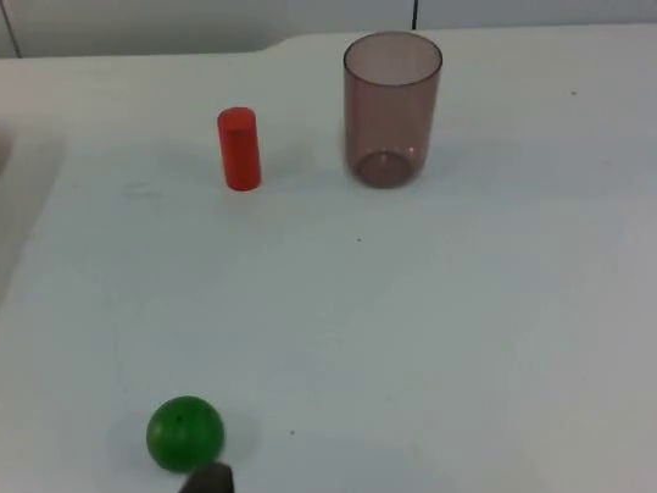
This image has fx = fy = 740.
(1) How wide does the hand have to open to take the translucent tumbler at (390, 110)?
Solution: Best guess: 64 millimeters.
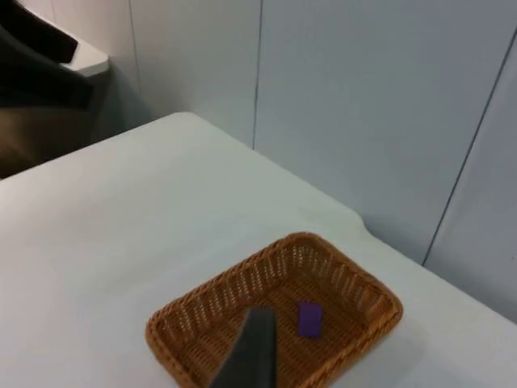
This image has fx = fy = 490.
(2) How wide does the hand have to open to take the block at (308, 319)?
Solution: Best guess: 31 millimeters.
